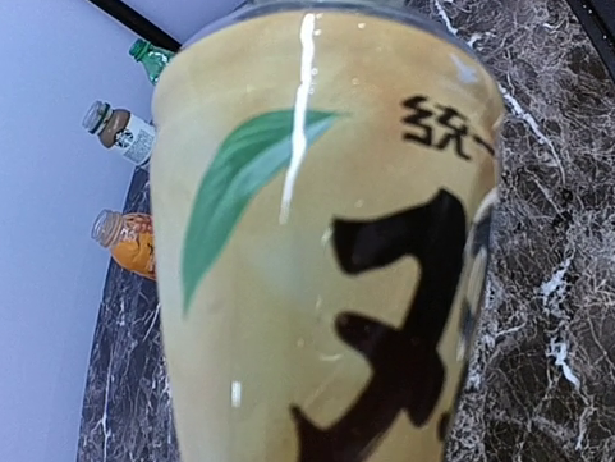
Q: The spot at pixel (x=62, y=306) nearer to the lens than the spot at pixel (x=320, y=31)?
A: No
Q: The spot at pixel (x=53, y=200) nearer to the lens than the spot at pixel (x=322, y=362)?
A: No
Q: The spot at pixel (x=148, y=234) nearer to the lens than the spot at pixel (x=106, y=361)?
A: Yes
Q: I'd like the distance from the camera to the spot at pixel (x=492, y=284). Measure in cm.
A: 25.7 cm
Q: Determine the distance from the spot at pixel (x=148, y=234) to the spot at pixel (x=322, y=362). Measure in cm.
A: 42.4 cm
